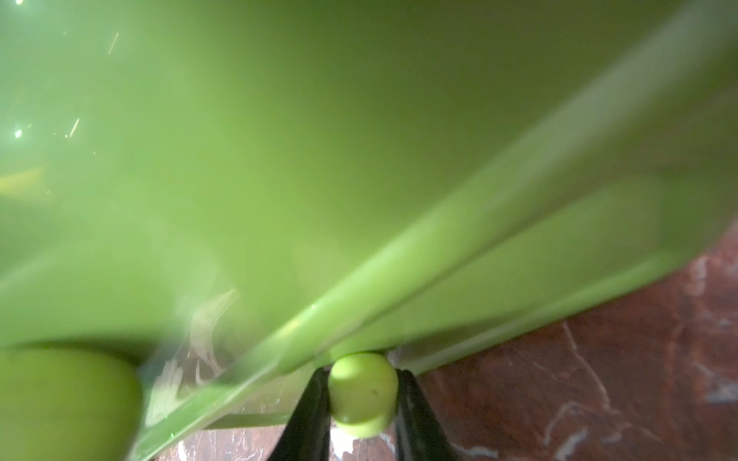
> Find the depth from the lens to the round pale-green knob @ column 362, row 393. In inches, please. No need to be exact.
3 in
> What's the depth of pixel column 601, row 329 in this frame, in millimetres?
81 mm
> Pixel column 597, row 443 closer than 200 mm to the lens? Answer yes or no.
yes
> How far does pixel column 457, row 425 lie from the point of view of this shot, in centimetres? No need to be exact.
10 cm
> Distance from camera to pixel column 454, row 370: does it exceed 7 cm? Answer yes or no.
yes
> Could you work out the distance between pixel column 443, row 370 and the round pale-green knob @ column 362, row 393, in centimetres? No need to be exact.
5 cm
